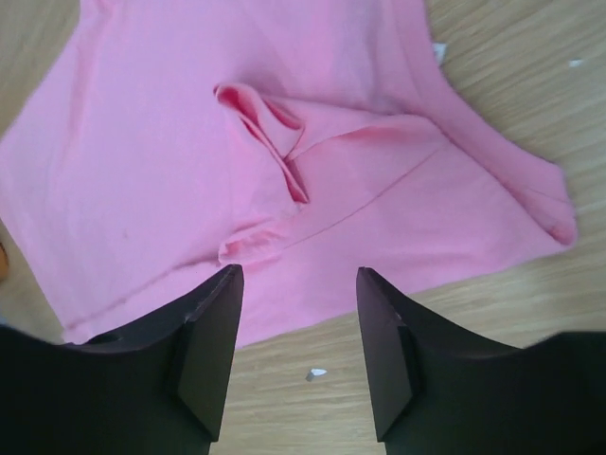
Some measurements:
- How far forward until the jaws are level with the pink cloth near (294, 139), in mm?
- 139 mm
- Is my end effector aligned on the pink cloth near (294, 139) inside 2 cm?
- nope
